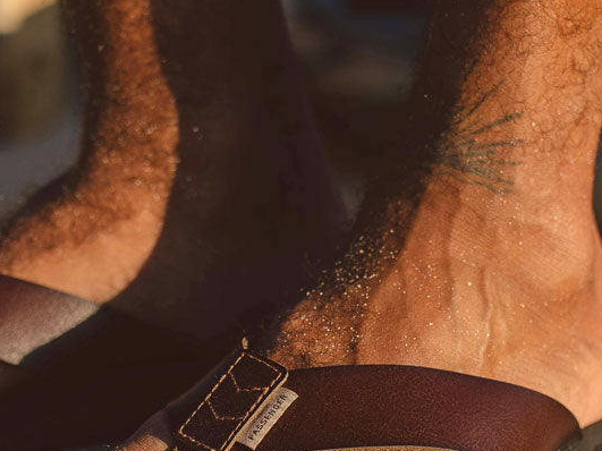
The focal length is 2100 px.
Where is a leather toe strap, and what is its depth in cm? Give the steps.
Pixel: (370, 414)
Opposite edges: (175, 411), (577, 423)
Apparent size = √((577 − 175)² + (423 − 411)²) = 402 px
Real size ≈ 15.6 cm
Distance from the camera = focal length × real size ÷ apparent size = 2100 × 15.6 ÷ 402 = 81.5 cm
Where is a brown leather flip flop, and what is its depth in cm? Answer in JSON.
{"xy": [336, 426], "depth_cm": 80.5}
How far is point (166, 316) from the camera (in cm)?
94.7
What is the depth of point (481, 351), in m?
0.85
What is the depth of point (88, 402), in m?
0.94
